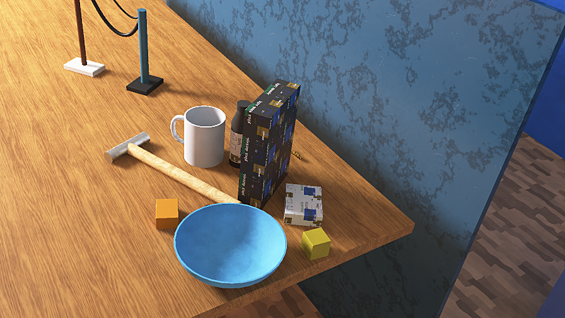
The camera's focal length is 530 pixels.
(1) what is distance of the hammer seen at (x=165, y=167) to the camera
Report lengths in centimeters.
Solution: 110.6 cm
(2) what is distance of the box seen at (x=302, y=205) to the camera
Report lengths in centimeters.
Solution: 104.8 cm
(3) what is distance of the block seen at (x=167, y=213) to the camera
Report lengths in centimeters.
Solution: 98.6 cm
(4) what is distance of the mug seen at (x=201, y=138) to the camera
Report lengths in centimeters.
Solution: 111.1 cm
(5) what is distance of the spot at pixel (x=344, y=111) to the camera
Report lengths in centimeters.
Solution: 156.3 cm
